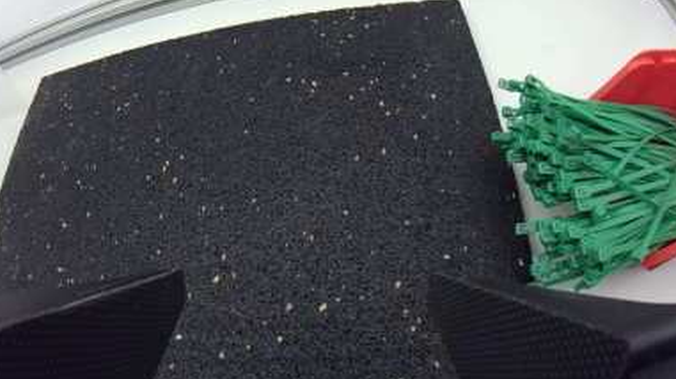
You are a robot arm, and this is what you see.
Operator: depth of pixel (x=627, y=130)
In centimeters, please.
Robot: 24.6
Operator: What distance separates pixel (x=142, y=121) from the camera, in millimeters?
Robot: 402
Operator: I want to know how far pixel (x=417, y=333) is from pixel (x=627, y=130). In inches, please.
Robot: 8.7
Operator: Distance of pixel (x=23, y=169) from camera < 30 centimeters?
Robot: No.
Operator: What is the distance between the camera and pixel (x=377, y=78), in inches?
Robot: 15.0
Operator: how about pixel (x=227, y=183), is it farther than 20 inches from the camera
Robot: No.
